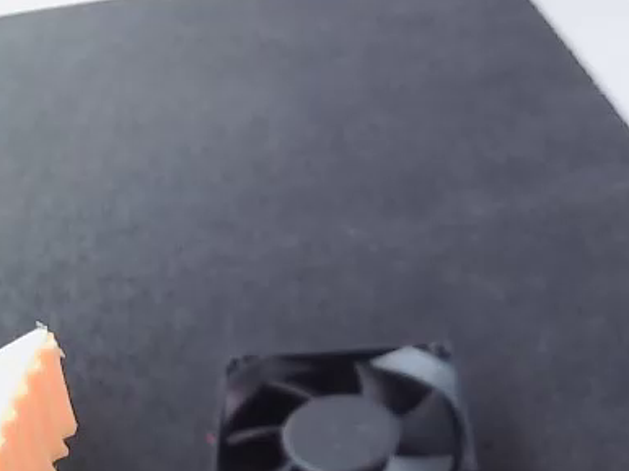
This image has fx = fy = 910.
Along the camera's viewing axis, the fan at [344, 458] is 0.314 metres out.
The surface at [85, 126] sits 0.653 metres from the camera.
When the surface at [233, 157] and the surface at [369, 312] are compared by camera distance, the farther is the surface at [233, 157].
